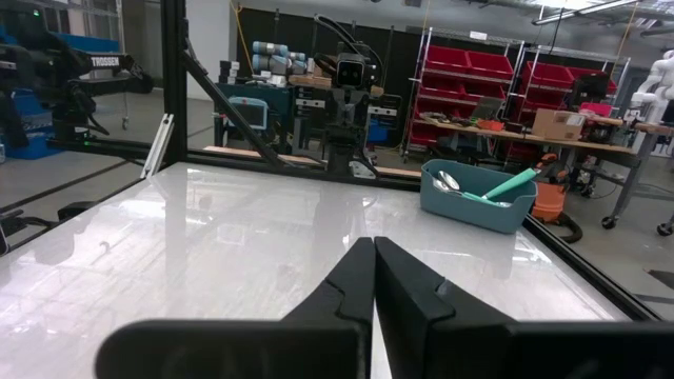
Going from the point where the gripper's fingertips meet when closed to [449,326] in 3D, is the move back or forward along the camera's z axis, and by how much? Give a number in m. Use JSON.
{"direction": "back", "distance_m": 0.055}

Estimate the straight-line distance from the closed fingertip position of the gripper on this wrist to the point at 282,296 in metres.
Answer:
0.27

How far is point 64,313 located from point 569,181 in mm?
3487

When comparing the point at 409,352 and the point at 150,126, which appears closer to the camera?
the point at 409,352

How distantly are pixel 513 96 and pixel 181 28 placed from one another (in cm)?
376.4

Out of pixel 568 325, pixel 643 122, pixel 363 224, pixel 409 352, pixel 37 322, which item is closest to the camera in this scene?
pixel 568 325

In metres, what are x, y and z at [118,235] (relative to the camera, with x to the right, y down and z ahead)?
(-0.272, 0.055, 0.417)

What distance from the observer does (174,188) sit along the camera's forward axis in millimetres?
584

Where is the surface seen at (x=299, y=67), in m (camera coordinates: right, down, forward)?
(-0.288, -0.897, 2.491)

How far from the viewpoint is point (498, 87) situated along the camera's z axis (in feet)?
11.82

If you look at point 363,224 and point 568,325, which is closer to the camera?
point 568,325

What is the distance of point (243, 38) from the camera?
352.5 cm

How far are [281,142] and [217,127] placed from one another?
0.52m

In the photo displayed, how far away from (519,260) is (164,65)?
721 millimetres

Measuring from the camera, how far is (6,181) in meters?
2.48

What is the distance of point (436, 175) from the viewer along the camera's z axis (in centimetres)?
67.9

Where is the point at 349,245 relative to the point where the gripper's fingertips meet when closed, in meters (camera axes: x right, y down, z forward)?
(0.004, 0.058, 0.361)

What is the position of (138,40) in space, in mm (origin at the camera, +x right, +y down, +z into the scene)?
(-2587, -1935, 4355)

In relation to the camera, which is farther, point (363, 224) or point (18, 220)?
point (363, 224)

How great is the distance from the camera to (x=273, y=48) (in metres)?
2.43

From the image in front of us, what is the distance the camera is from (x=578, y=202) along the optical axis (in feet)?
11.78

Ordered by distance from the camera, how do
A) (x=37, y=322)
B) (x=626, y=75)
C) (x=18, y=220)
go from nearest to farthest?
(x=37, y=322) → (x=18, y=220) → (x=626, y=75)

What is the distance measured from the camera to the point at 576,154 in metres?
3.07

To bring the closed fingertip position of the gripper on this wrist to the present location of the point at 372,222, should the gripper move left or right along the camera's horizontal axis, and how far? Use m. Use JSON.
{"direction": "right", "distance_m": 0.044}

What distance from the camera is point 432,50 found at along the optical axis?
11.514 feet

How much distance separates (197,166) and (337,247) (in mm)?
411

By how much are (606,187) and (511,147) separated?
1.33 metres
